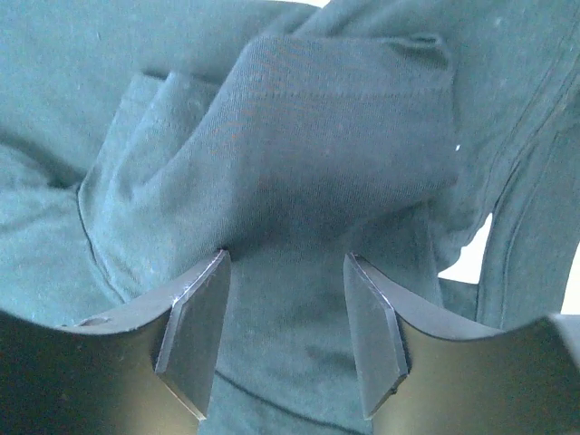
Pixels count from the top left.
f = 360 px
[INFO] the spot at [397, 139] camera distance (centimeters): 13.5
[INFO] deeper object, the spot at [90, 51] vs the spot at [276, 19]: spot at [90, 51]
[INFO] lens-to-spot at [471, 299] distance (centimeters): 15.3
